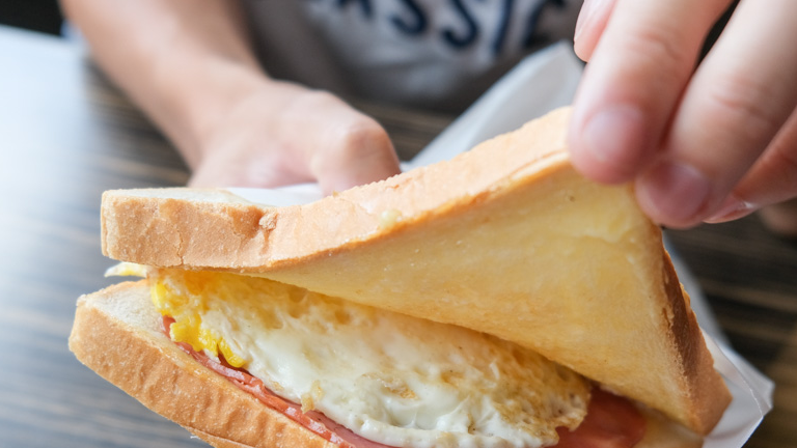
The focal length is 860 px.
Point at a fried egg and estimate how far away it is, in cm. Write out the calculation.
Position in the image: (377, 364)
Opposite edges: (125, 272), (577, 425)
Apparent size = sqrt((577 - 125)^2 + (425 - 272)^2) = 477 px
True size ≈ 10.0 cm
Distance = focal length * true size / apparent size = 860 * 10.0 / 477 = 18.0 cm
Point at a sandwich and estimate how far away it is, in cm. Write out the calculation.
Position in the image: (420, 359)
Opposite edges: (85, 296), (712, 423)
Apparent size = sqrt((712 - 85)^2 + (423 - 296)^2) = 640 px
True size ≈ 13.0 cm
Distance = focal length * true size / apparent size = 860 * 13.0 / 640 = 17.5 cm
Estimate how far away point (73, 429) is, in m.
0.23
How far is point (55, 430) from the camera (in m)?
0.23
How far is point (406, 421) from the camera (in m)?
0.18
